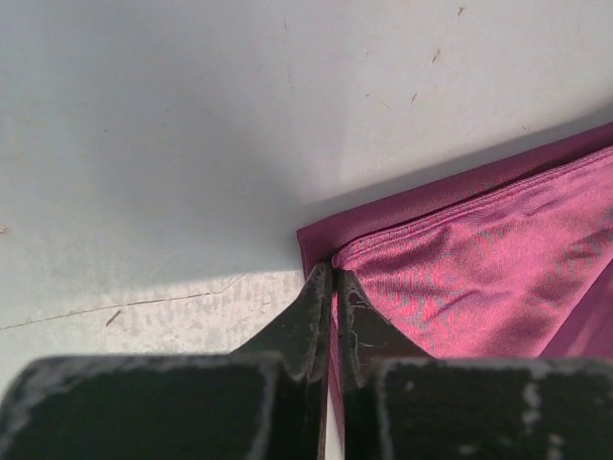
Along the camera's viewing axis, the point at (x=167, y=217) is 13 cm out.
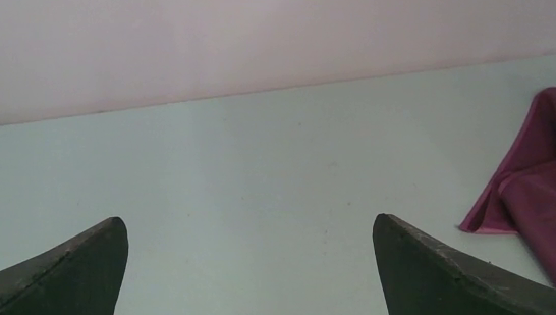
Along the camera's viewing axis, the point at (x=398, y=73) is 80 cm out.
